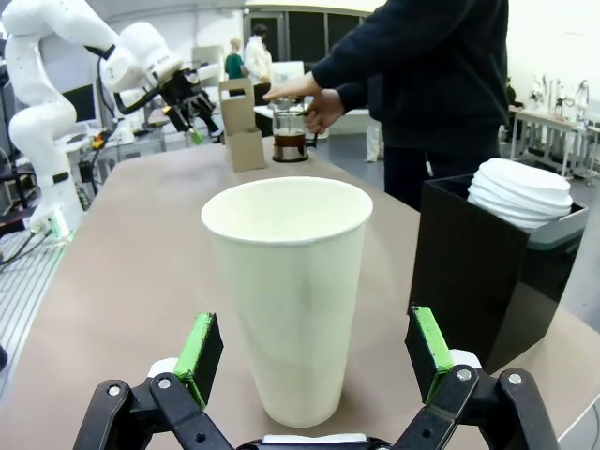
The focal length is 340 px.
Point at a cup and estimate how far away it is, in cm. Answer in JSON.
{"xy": [286, 292], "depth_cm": 15.3}
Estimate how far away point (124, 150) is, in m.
2.12
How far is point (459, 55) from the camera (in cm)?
54.0
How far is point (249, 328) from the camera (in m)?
0.18
